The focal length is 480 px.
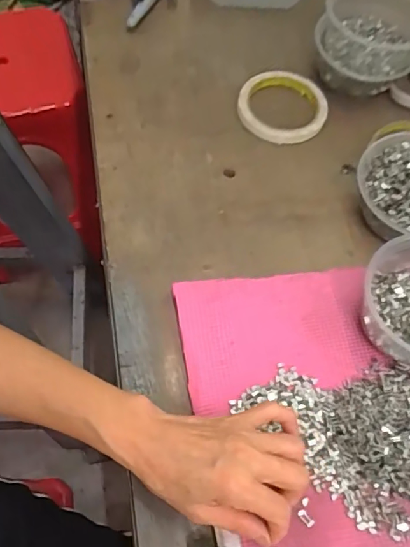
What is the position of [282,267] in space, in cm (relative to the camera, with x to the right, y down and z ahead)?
(7.2, -0.2, 49.4)

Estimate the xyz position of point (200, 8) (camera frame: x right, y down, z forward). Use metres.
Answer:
(-0.014, -0.326, 0.698)

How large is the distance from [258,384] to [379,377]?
105 millimetres

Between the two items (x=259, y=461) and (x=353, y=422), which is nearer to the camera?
(x=259, y=461)

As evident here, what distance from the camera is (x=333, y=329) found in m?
0.46

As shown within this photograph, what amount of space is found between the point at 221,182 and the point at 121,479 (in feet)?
2.47

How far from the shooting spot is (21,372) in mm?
346

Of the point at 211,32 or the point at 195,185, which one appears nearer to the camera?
the point at 195,185

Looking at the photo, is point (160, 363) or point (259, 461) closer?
point (259, 461)

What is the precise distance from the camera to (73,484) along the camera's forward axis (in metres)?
1.00

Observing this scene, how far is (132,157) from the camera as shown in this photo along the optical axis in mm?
545

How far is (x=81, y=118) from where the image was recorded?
97.8 centimetres

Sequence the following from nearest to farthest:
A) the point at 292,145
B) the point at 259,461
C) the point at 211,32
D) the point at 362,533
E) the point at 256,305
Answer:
1. the point at 259,461
2. the point at 362,533
3. the point at 256,305
4. the point at 292,145
5. the point at 211,32

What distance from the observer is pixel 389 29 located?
631 mm

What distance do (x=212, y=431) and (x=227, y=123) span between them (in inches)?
14.86

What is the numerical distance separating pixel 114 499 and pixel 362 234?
0.79m

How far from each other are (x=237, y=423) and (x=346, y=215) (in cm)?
28.0

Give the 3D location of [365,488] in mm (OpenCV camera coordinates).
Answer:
(127, 172, 383)

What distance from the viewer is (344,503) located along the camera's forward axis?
1.233ft

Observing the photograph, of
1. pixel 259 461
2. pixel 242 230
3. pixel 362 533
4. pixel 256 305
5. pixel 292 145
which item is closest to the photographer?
pixel 259 461

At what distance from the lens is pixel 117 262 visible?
1.566 feet

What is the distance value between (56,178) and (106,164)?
622 millimetres

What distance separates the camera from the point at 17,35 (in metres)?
0.97
